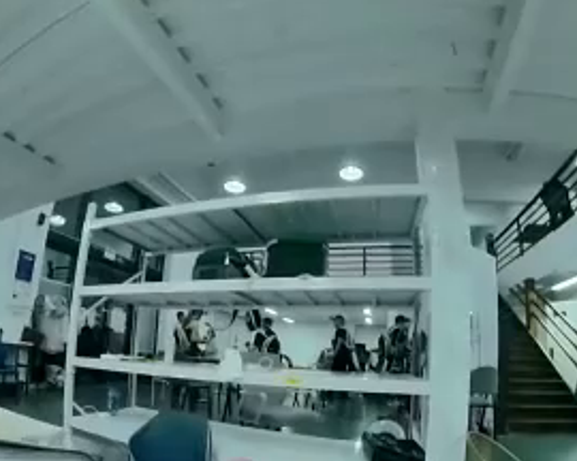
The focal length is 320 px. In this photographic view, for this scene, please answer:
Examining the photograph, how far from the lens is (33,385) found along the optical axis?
12.293 feet

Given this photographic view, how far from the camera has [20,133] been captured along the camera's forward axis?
2489mm

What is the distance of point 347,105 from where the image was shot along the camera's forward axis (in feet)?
7.465

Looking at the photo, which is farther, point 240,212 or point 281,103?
point 281,103

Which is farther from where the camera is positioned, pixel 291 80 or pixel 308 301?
pixel 291 80

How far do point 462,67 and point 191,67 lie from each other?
165.3 cm

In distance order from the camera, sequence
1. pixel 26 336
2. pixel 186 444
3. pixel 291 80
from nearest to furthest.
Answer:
pixel 186 444, pixel 291 80, pixel 26 336

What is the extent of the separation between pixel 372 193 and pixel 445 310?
2.277 ft

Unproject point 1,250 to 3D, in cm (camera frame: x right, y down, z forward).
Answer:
(-416.8, 1.9, 389.0)

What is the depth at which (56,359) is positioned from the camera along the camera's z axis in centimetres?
424.4

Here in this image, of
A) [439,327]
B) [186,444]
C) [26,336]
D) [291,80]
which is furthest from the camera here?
[26,336]

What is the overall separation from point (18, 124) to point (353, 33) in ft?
8.801

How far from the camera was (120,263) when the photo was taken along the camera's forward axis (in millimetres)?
5978

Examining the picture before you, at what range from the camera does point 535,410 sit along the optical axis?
2764 millimetres

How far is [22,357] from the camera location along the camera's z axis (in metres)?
3.712

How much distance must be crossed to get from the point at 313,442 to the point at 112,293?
1365mm

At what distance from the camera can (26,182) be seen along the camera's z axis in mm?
3198

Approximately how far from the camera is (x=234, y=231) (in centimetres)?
192.1

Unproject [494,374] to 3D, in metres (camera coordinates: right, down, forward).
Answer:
(1.814, 1.148, 2.307)

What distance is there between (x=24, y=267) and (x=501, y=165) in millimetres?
9106

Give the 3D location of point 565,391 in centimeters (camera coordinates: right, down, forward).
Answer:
(345.5, 173.2, 287.6)

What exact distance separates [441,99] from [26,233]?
18.241ft
